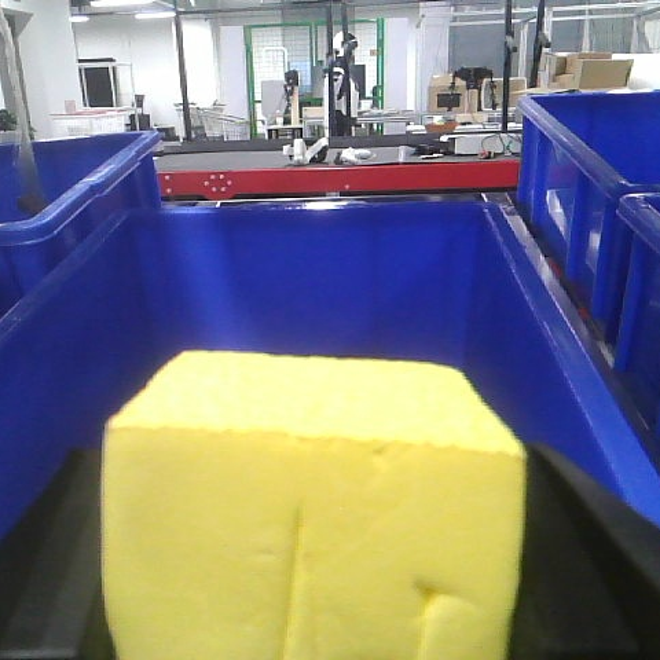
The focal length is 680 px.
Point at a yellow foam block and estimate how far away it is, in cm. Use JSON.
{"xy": [304, 508], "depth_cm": 7.9}
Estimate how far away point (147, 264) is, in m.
0.65
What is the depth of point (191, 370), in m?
0.10
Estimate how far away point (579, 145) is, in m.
0.72
